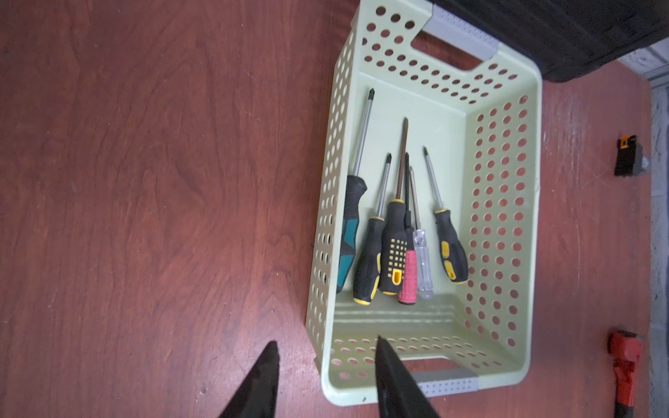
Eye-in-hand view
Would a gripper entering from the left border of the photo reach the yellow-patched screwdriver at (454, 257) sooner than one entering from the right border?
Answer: no
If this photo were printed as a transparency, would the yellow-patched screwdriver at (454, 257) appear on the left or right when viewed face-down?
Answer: left
